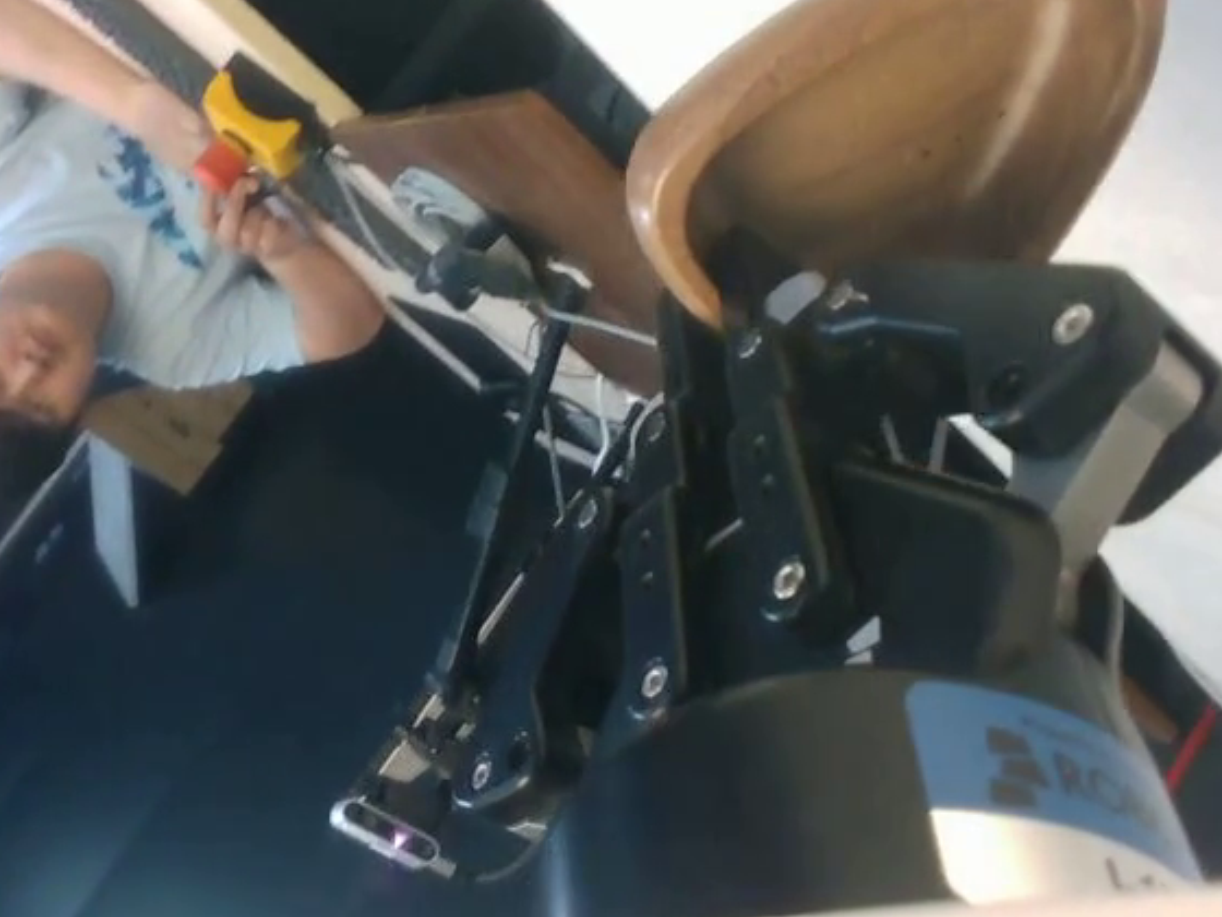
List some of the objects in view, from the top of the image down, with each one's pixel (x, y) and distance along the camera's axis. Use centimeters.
brown wooden board: [513, 153]; 84.0 cm
cardboard box: [171, 437]; 317.8 cm

